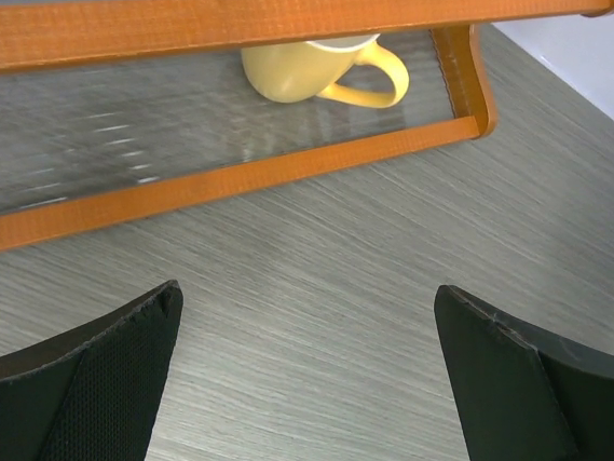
Operator: What distance is the spot at pixel 271,316 from the camera at, in centimeters? Answer in a sentence.
Robot: It's roughly 32.3 cm from the lens.
Operator: Judging from the image, how far is the spot at pixel 578,75 from the spot at pixel 460,272, in centimeters? Tell me briefly.
Robot: Just about 26.4 cm.
Operator: Estimate the distance that separates the spot at pixel 581,232 and the spot at pixel 469,144. Give it in centimeters. Tell me briefly.
Robot: About 16.8 cm.
Operator: How far does the spot at pixel 281,396 sit from the spot at pixel 428,370, in centimeters? Answer in a sentence.
Robot: It's about 13.4 cm.
Operator: For this image, determine the depth of the spot at pixel 281,396. Give it in centimeters. Answer in a sentence.
Robot: I'd say 31.9 cm.
Operator: what is distance of the spot at pixel 469,144 to the camera
Give it in centimeters. Tell me briefly.
Robot: Approximately 40.5 cm.
Operator: Checking: how far is the spot at pixel 581,232 from my camera right now, in centimeters? Answer in a sentence.
Robot: That's 44.5 cm.
Operator: Is the spot at pixel 460,272 less than 90 cm away from where the picture was taken?
Robot: yes
